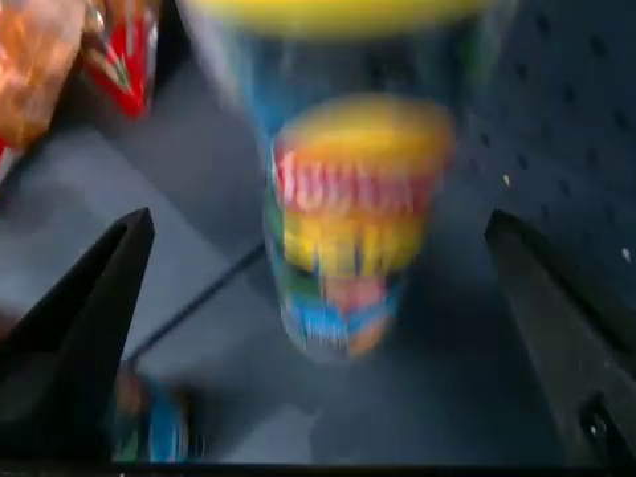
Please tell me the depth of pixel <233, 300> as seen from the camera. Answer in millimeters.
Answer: Roughly 256 mm.
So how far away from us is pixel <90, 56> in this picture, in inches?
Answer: Roughly 12 in.
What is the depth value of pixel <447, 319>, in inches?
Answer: Roughly 10 in.
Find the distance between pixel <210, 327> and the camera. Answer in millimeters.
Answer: Roughly 247 mm.
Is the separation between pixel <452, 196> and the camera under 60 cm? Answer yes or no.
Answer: Yes.
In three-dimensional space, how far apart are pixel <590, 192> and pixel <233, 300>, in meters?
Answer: Roughly 0.20 m.
